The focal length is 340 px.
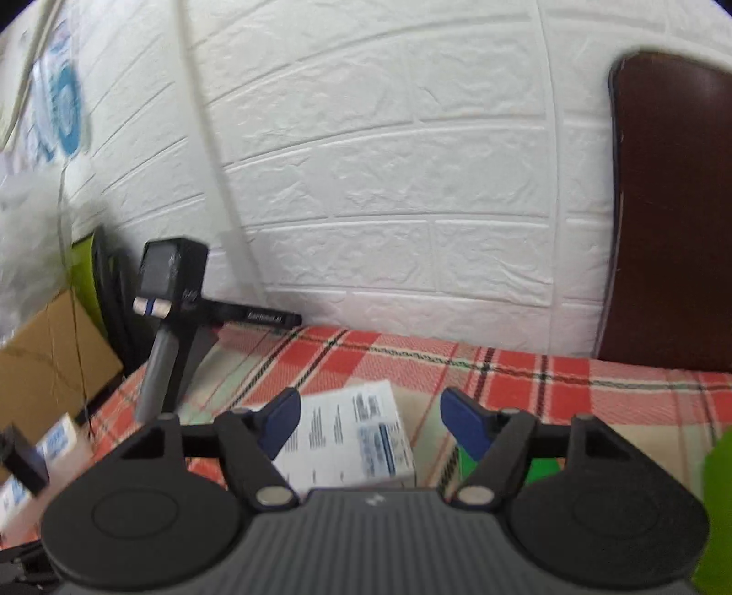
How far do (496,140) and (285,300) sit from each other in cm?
28.4

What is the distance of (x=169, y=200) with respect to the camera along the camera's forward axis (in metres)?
0.380

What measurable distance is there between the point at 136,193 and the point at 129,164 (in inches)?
1.93

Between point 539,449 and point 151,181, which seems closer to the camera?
point 539,449

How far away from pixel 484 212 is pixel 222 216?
0.277 m

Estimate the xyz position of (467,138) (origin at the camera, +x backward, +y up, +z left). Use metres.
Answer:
(-0.213, 0.127, -0.066)

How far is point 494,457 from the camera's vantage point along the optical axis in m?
0.070

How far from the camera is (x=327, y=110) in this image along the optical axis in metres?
0.240

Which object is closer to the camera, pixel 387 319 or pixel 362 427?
pixel 362 427

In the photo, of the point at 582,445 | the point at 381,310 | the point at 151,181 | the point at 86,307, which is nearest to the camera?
the point at 582,445

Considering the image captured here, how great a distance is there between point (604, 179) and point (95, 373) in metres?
0.632

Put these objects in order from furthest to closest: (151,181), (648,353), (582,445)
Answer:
(151,181) → (648,353) → (582,445)

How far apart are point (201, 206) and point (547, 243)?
370mm

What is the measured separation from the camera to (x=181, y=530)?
0.136 ft

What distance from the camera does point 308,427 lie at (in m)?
0.205

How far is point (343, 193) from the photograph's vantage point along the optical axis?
0.924 ft

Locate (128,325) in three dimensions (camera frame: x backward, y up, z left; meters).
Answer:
(-0.473, -0.015, 0.423)

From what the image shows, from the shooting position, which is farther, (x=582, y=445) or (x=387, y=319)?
(x=387, y=319)

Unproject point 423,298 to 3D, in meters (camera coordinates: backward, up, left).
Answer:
(-0.309, 0.016, -0.044)

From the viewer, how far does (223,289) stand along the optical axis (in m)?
0.420

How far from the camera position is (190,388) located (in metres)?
0.310

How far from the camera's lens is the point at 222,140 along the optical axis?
0.969 ft

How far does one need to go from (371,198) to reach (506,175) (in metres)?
0.113
